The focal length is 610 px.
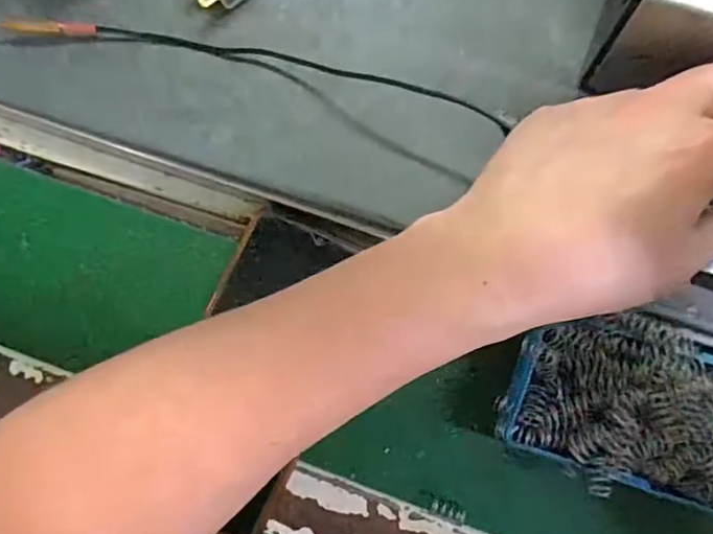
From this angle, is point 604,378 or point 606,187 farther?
point 604,378

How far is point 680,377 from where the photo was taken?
0.28m

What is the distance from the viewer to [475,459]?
314mm

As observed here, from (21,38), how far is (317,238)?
0.648 ft

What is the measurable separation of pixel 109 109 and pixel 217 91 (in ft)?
0.20

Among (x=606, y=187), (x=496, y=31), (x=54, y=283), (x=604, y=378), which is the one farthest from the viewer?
(x=54, y=283)

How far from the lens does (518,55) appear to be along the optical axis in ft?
1.02

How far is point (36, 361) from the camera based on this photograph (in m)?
0.34

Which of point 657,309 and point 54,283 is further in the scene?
point 54,283

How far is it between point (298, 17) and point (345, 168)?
86mm

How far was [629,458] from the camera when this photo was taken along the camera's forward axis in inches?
10.96

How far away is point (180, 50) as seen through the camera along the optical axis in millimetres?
322

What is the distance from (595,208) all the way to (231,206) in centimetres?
20.2

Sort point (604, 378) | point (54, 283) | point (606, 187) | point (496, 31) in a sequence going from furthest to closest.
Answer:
point (54, 283), point (496, 31), point (604, 378), point (606, 187)

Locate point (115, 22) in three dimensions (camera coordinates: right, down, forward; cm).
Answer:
(-13.0, -13.2, 32.6)

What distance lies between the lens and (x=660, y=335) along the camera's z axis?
283 mm

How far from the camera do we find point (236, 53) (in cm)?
32.0

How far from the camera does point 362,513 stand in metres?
0.31

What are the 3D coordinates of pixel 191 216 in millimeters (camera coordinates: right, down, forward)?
(-94, -28, 344)

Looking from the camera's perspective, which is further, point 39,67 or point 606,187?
point 39,67

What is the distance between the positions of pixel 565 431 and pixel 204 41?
268 mm

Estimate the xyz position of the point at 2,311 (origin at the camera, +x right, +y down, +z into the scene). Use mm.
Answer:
(-204, 26, 347)
